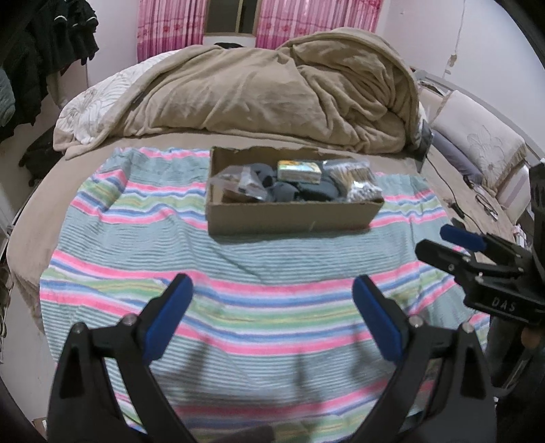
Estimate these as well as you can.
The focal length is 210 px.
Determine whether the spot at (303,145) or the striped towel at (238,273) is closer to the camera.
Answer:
The striped towel at (238,273)
